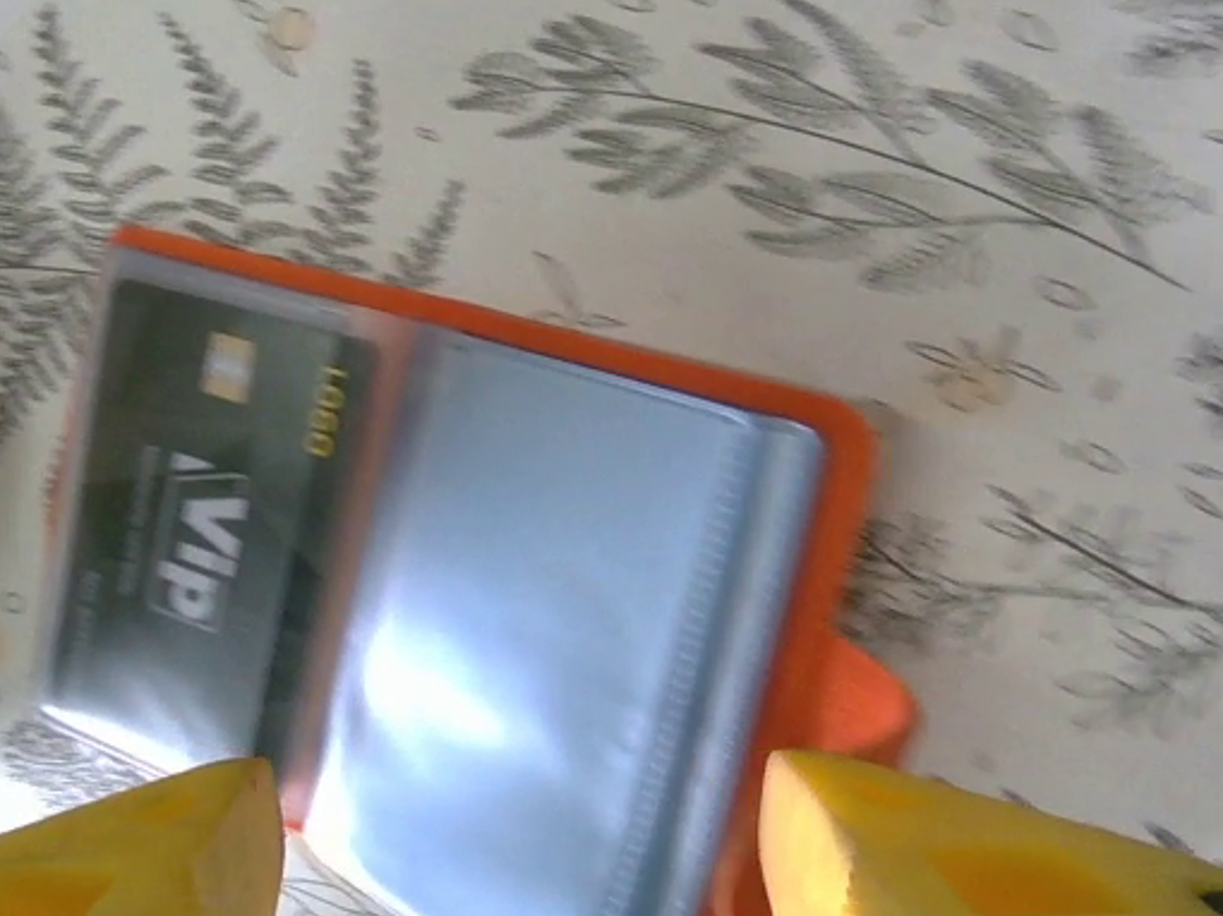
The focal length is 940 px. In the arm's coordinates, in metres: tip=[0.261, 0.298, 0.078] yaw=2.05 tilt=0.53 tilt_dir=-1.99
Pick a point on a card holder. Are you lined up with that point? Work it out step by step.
Card holder: at (859, 698)
Where the gripper would land: (619, 685)
Gap right in the picture ≈ 0.032 m
Gap up in the picture ≈ -0.003 m
Picture right, in the arm's axes = (cos(yaw), sin(yaw)) = (cos(2.05), sin(2.05)) = (-0.461, 0.887)
Picture up, in the arm's axes = (-sin(yaw), cos(yaw)) = (-0.887, -0.461)
Move = gap right × picture right + gap up × picture up = 0.032 × (-0.461, 0.887) + (-0.003) × (-0.887, -0.461) = (-0.012, 0.030) m
Goal = tip + move = (0.261, 0.298) + (-0.012, 0.030) = (0.249, 0.328) m
Length of the move = √((-0.012)² + 0.030²) = 0.032 m
Lined up (within 0.02 m)? 0.032 ≥ 0.02, so no
